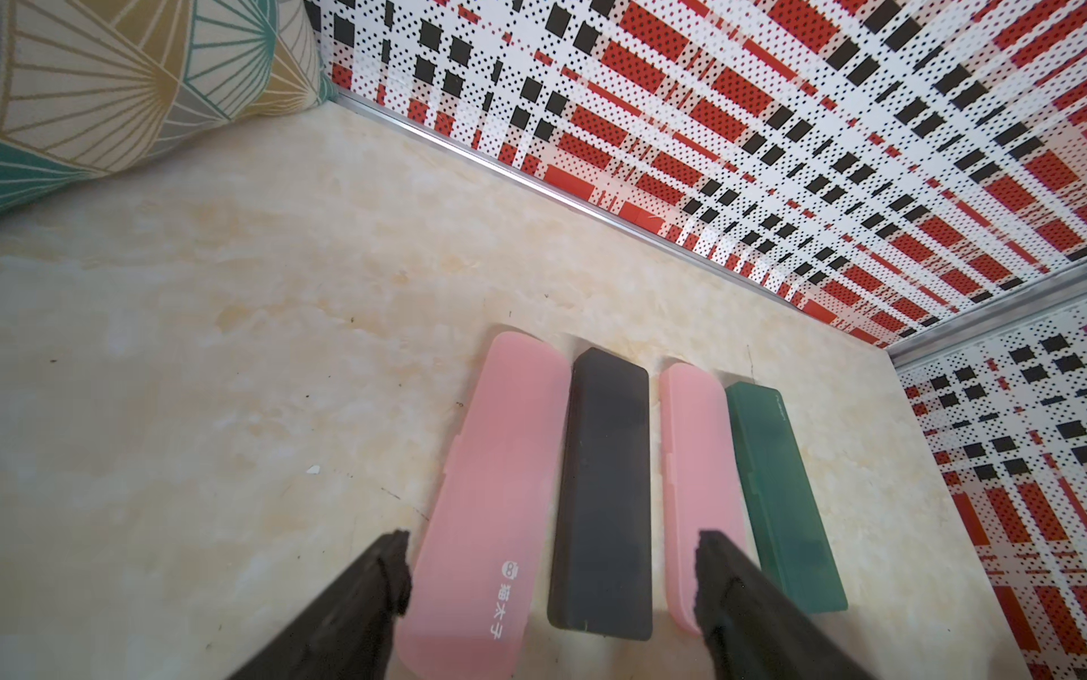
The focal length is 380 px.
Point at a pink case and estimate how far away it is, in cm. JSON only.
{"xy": [473, 574], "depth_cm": 24.3}
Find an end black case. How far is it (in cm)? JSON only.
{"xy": [602, 570], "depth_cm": 25.6}
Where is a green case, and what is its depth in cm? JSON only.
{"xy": [787, 525], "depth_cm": 35.0}
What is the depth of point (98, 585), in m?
0.177
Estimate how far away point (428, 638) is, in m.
0.220
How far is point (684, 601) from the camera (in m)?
0.286
